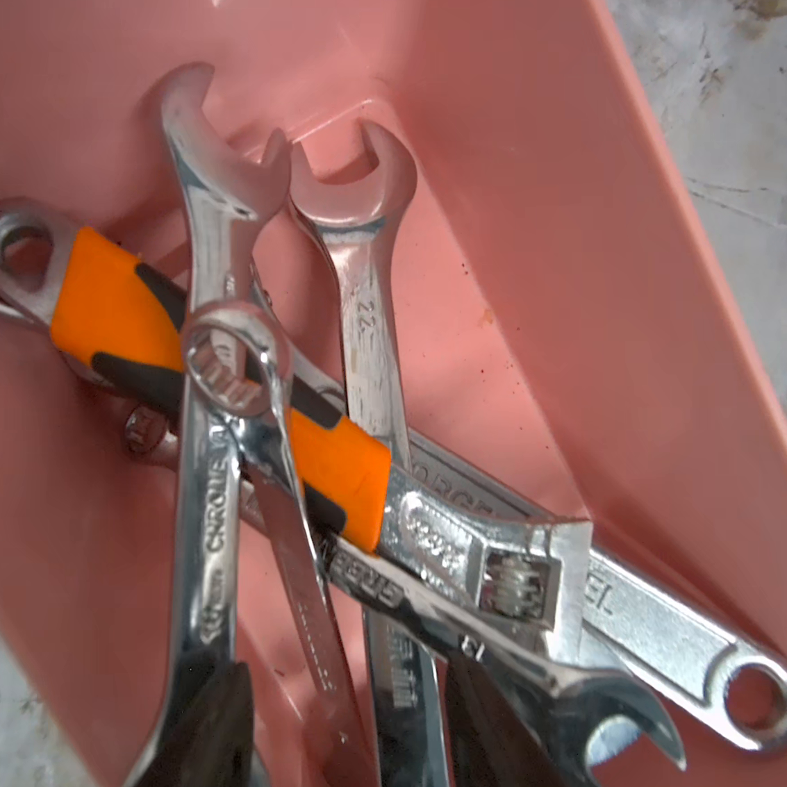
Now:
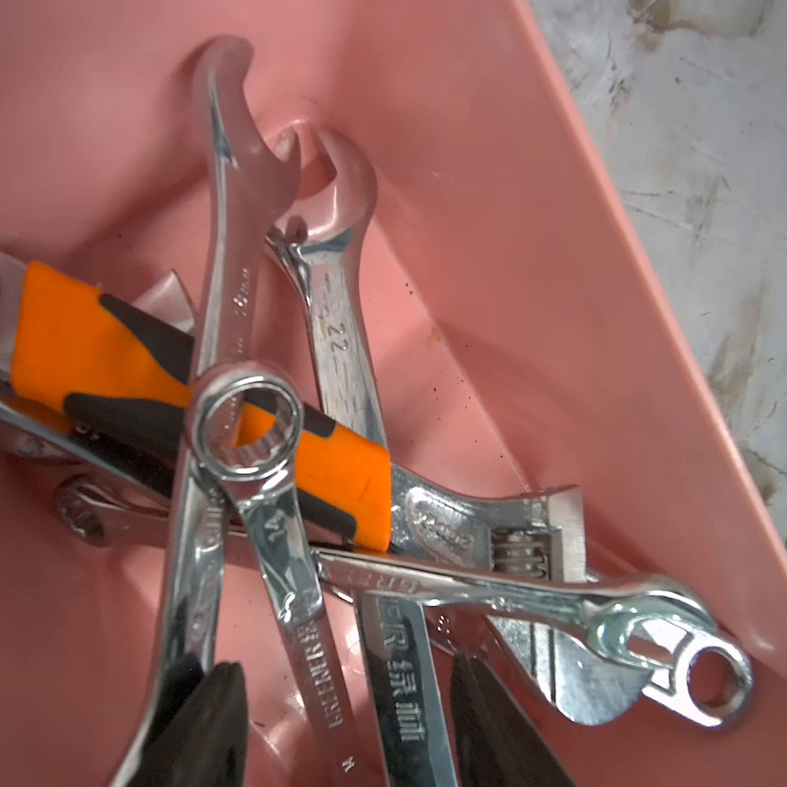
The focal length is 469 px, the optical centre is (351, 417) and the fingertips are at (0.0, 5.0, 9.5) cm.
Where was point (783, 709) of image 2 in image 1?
out of view
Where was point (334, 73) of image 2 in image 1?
[401, 51]
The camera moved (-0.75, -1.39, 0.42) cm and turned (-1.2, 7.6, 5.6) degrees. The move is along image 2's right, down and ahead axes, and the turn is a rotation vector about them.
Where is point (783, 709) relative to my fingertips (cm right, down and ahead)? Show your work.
Match in image 1: out of view, so can't triangulate
Estimated depth ≈ 12.0 cm
Right of the camera ≈ 11.1 cm
Down from the camera ≈ 7.0 cm
From the fingertips = (right, down, depth) − fingertips = (11.1, 7.0, 12.0) − (0.0, 5.0, 9.5) = (11.1, 2.0, 2.5) cm
If I closed now, would that point be between the fingertips? no
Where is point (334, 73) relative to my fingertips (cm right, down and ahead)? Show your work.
Match in image 1: (401, 51)
Lens distortion: small
With the camera's turn undone = (401, 51) rotated by (1.2, -7.6, -5.6) degrees = (302, 35)
Parallax in y = 35 − 73 = -38 px
Pixels from centre = 35 − 417 = -382 px
Depth = (focal length × move down − pixels from centre × move ahead) ÷ parallax = (469 × (-1.39) − (-382) × 0.42) ÷ (-38) = (-651.91 − (-160.44)) ÷ (-38) = -491.47 ÷ (-38) = 12.9 cm
Right of the camera ≈ -0.5 cm
Down from the camera ≈ -8.9 cm
From the fingertips = (right, down, depth) − fingertips = (-0.5, -8.9, 12.9) − (0.0, 5.0, 9.5) = (-0.5, -13.9, 3.4) cm
If I closed now, would that point be between the fingertips? no
